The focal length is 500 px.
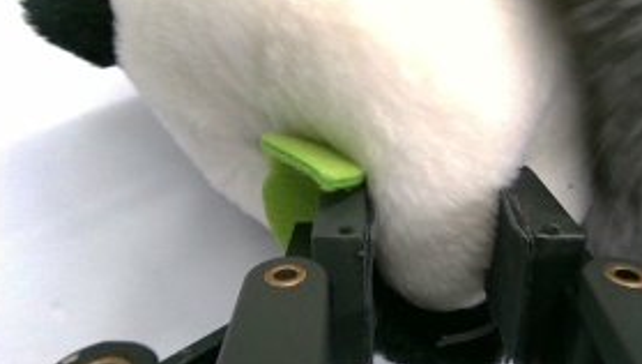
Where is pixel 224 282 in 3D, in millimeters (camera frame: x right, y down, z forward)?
(-29, 30, 157)

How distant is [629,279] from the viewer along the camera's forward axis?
66mm

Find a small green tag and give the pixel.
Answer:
[300, 176]

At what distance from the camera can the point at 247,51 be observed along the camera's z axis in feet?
0.298

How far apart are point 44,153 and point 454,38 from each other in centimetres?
13.2

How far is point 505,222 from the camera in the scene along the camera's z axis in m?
0.081

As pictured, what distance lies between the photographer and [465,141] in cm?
8.1

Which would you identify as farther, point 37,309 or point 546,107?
point 37,309

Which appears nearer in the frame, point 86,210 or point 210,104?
point 210,104

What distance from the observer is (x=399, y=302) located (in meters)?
0.099

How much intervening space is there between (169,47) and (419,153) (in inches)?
2.11

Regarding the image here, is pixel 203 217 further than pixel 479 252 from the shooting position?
Yes

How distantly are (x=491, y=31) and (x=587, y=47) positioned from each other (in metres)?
0.037

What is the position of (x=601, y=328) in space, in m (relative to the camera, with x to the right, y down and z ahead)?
(0.036, 0.019, 0.060)

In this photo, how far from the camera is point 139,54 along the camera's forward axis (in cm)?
10.6

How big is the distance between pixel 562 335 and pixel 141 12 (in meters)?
0.095

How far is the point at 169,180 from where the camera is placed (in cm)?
16.7

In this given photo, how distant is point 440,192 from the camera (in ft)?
0.278
